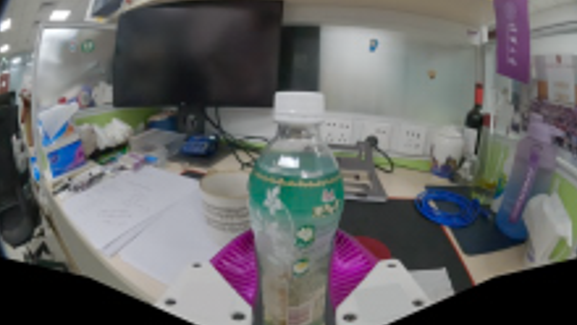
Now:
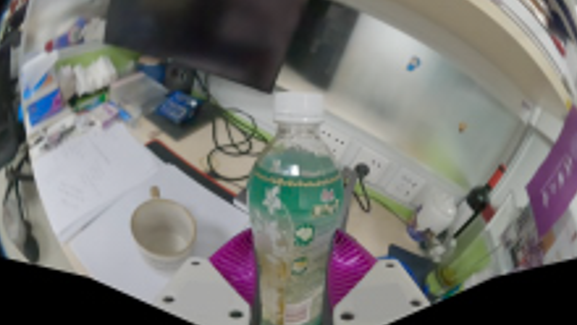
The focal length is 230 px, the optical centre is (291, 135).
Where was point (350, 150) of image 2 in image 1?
[355, 130]
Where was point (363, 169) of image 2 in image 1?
[372, 139]
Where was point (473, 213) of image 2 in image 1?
[477, 130]
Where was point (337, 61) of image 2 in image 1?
[317, 67]
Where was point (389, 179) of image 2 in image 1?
[396, 140]
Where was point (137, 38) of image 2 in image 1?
[147, 93]
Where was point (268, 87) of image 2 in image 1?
[269, 103]
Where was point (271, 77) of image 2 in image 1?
[272, 93]
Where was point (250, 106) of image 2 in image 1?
[260, 129]
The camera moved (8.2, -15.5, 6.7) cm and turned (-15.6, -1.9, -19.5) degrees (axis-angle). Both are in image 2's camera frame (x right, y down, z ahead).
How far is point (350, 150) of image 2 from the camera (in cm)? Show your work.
Match in image 1: (355, 130)
Lens distortion: small
Without the rotation = (355, 130) rotated by (15.6, 1.9, 19.5) degrees = (374, 91)
Shift in y = 91 − 150 = -59 px
Pixels from centre = 91 − 135 = -44 px
Depth = (focal length × move down − pixels from centre × move ahead) / shift = (230 × (-15.5) − (-44) × 6.7) / (-59) = (-3565 − (-294.8)) / (-59) = -3270.2 / (-59) = 55.4 cm
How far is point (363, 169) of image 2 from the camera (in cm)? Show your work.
Match in image 1: (372, 139)
Lens distortion: small
Without the rotation = (372, 139) rotated by (15.6, 1.9, 19.5) degrees = (387, 106)
Shift in y = 106 − 169 = -63 px
Pixels from centre = 106 − 135 = -29 px
Depth = (focal length × move down − pixels from centre × move ahead) / shift = (230 × (-15.5) − (-29) × 6.7) / (-63) = (-3565 − (-194.3)) / (-63) = -3370.7 / (-63) = 53.5 cm
